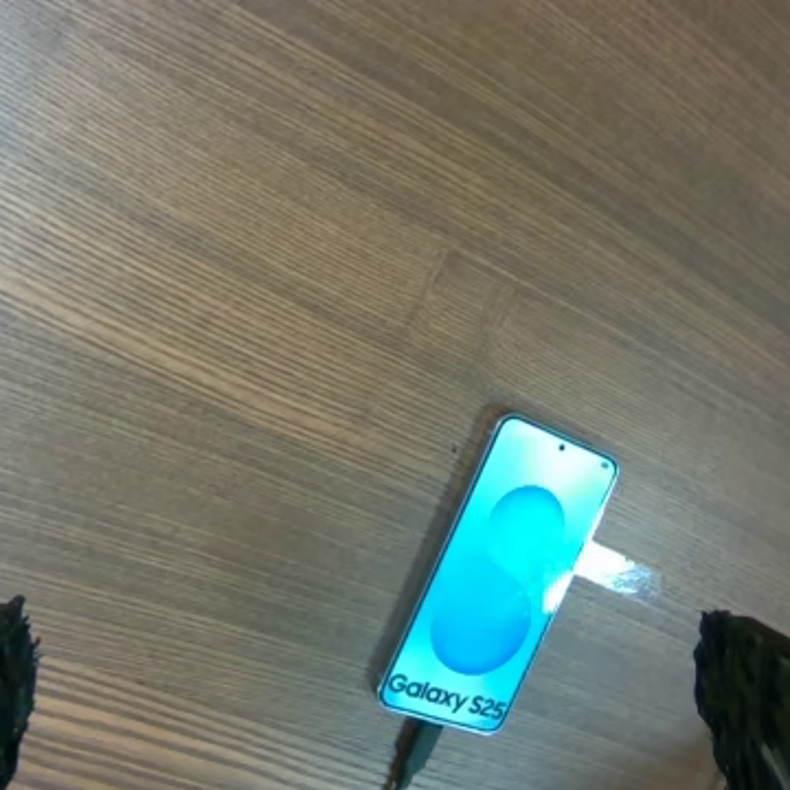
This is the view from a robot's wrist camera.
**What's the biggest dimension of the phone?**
14.4 centimeters

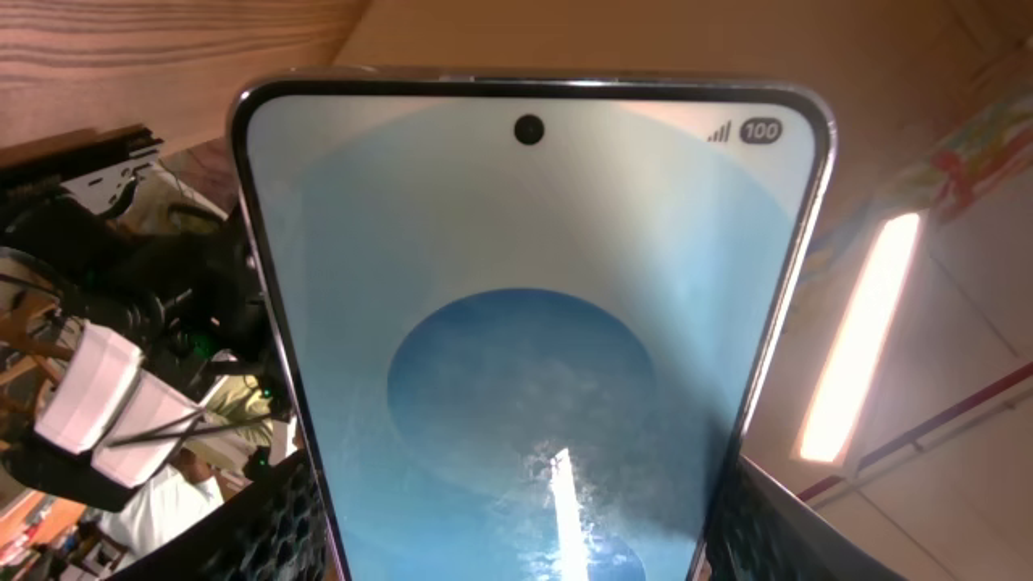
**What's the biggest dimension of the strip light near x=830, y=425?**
95.9 centimeters

